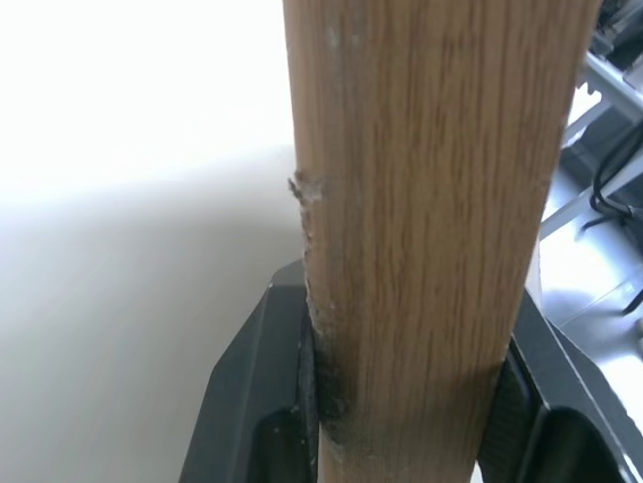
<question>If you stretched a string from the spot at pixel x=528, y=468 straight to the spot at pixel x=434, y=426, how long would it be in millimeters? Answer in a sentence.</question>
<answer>The vector from the spot at pixel x=528, y=468 to the spot at pixel x=434, y=426 has a length of 14 millimetres.</answer>
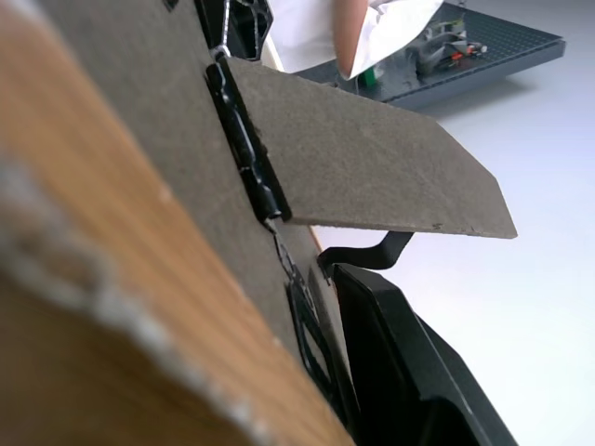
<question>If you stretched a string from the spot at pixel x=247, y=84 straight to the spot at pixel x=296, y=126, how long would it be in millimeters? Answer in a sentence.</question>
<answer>The vector from the spot at pixel x=247, y=84 to the spot at pixel x=296, y=126 has a length of 12 millimetres.</answer>
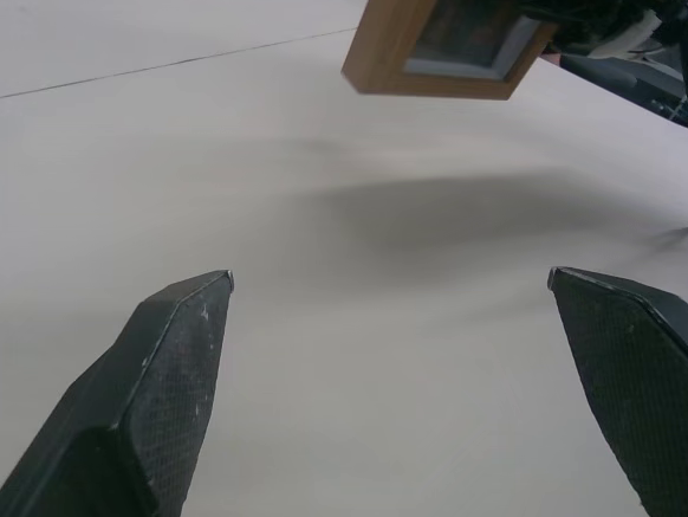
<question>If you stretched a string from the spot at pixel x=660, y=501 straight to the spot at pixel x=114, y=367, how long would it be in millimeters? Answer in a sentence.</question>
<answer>The vector from the spot at pixel x=660, y=501 to the spot at pixel x=114, y=367 has a length of 79 millimetres.</answer>
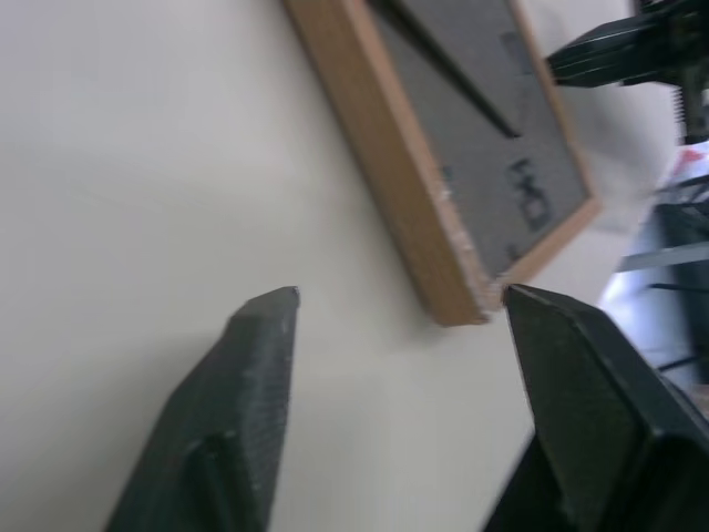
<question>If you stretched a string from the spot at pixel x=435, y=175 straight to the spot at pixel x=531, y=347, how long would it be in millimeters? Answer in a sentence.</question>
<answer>The vector from the spot at pixel x=435, y=175 to the spot at pixel x=531, y=347 has a length of 69 millimetres.</answer>
